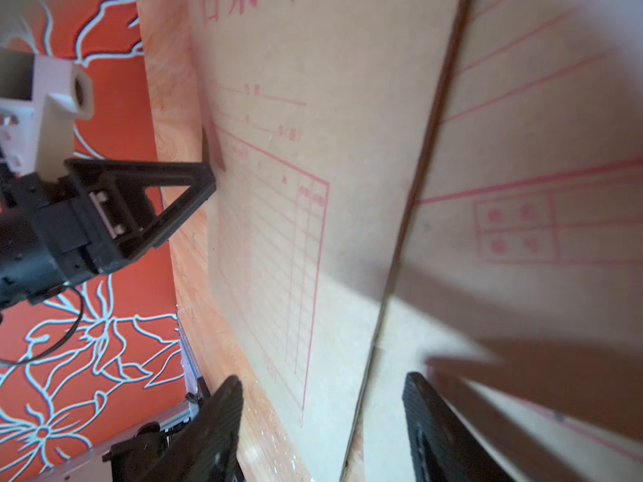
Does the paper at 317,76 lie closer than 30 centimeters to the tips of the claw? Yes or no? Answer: yes
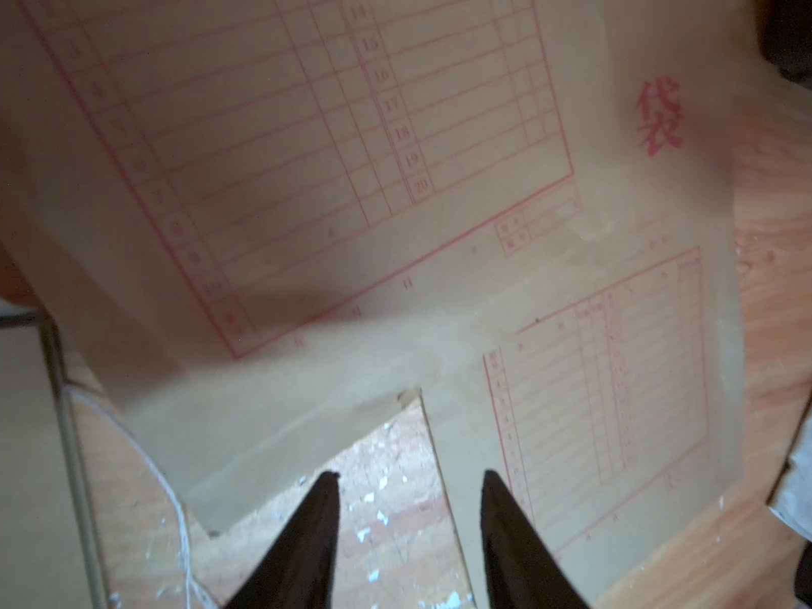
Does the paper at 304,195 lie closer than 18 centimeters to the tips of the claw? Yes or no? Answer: yes
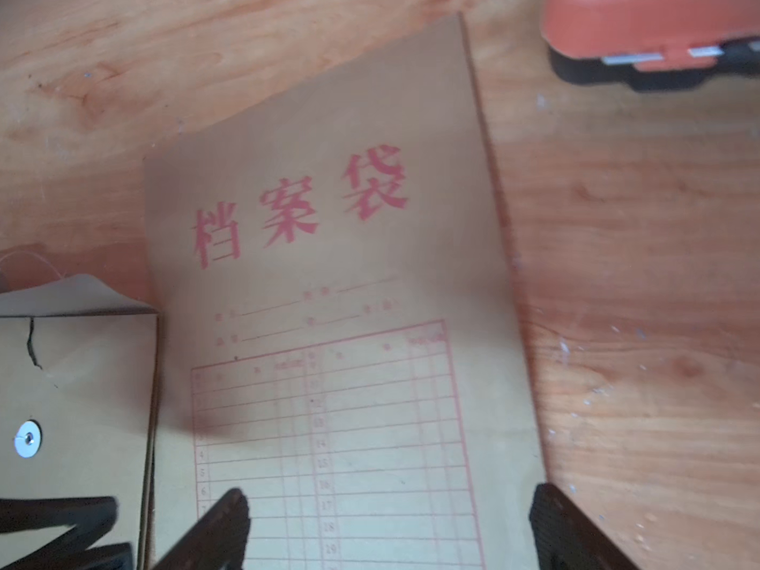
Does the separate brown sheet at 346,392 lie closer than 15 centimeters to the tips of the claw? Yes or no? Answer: yes
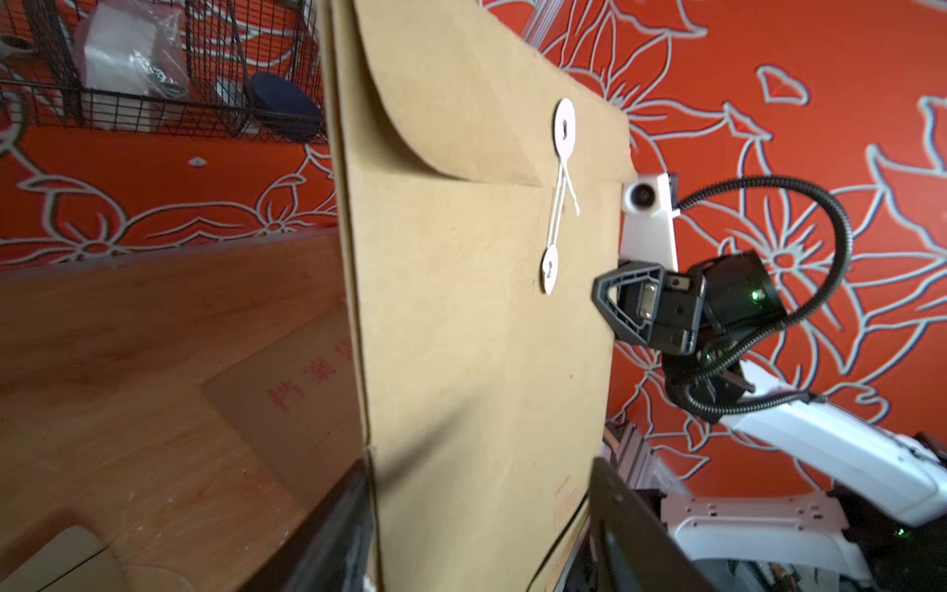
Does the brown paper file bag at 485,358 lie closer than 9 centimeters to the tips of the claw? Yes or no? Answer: yes
